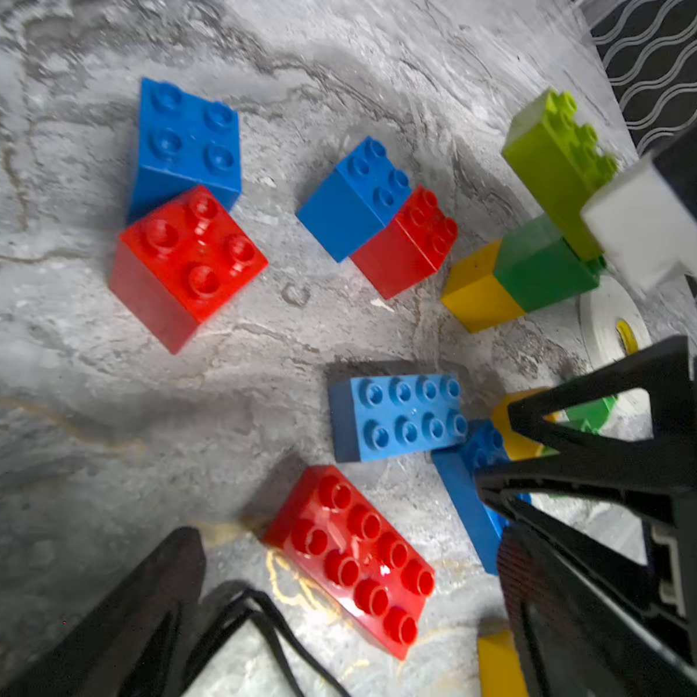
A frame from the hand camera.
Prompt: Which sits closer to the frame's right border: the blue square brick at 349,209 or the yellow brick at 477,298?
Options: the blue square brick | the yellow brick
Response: the yellow brick

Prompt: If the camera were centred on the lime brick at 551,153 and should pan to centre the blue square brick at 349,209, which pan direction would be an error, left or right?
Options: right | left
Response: right

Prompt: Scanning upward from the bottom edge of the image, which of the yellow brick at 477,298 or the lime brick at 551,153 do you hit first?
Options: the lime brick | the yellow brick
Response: the yellow brick

